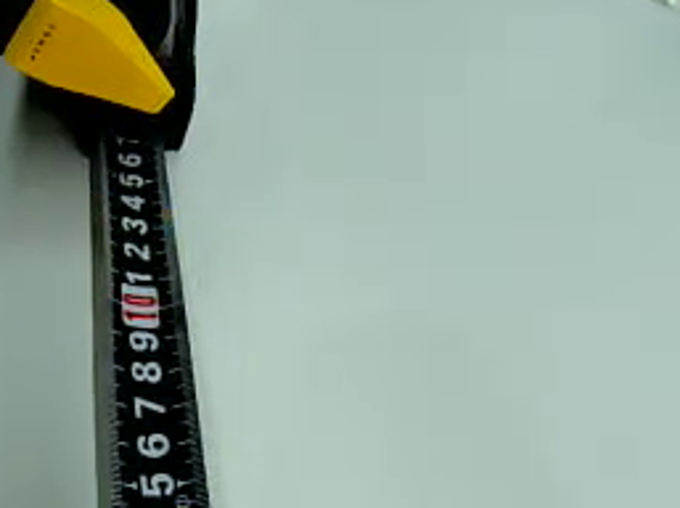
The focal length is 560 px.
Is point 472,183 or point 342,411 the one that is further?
point 472,183

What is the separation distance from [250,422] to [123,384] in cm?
4.0

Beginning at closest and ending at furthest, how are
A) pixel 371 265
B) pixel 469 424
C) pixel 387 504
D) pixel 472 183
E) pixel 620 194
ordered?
pixel 387 504 < pixel 469 424 < pixel 371 265 < pixel 472 183 < pixel 620 194

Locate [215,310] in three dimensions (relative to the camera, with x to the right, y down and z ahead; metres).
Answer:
(-0.037, 0.017, 0.162)

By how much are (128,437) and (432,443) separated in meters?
0.089

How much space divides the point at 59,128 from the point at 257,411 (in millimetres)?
132

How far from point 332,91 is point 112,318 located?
0.152m

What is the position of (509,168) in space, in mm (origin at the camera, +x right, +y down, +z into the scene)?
(77, -41, 245)

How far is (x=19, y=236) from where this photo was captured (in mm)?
159

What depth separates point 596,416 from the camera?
7.22 inches

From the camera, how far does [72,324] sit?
0.147 meters

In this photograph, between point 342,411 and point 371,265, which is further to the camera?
point 371,265

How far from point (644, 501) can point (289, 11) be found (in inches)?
10.55

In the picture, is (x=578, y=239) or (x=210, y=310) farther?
(x=578, y=239)

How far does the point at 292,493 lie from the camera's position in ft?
0.449

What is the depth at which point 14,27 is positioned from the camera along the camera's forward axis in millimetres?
139

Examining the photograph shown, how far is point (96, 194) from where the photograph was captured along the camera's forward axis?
161 millimetres

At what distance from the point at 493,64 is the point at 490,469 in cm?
22.7

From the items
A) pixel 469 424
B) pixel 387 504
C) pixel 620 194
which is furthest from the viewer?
pixel 620 194

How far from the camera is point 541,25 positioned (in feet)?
1.207

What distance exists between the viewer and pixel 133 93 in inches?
6.10

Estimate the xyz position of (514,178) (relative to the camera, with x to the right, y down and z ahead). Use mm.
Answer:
(79, -36, 242)

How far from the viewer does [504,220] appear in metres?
0.223
